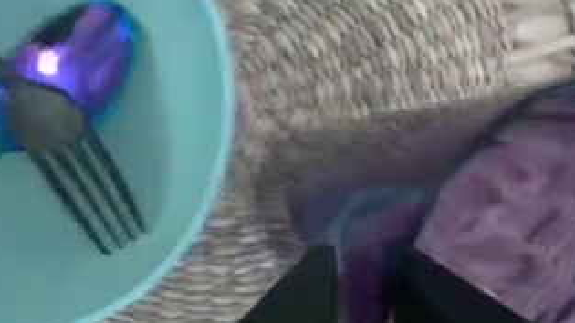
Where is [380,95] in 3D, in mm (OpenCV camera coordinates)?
(41, -29, 258)

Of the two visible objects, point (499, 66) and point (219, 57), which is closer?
point (219, 57)

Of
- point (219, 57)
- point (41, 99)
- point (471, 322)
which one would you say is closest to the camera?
point (471, 322)

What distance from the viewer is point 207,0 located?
17.9 centimetres

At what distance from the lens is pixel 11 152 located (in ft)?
0.728

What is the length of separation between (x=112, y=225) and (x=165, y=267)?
0.183 ft

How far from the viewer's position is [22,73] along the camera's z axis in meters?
0.211

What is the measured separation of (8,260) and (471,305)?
0.186m

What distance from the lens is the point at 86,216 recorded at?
0.739 ft

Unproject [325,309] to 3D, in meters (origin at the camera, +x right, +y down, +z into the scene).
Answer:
(0.005, 0.020, 0.078)

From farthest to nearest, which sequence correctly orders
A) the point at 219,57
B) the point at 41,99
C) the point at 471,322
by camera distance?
the point at 41,99 → the point at 219,57 → the point at 471,322

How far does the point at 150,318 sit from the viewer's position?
258 mm

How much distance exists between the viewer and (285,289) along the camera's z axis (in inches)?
3.29

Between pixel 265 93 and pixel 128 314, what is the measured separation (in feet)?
0.373

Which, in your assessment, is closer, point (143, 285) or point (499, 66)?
point (143, 285)

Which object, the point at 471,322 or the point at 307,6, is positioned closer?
the point at 471,322

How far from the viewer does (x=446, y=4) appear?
0.847 ft

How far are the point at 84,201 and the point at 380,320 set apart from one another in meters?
0.159

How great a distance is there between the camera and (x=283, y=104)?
25.7 cm

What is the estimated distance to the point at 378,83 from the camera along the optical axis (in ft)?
0.845

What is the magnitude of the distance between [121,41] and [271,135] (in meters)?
0.072

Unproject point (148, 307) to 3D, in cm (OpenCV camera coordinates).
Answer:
(-6.0, 6.4, 25.8)

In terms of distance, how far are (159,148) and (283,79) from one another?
61 mm
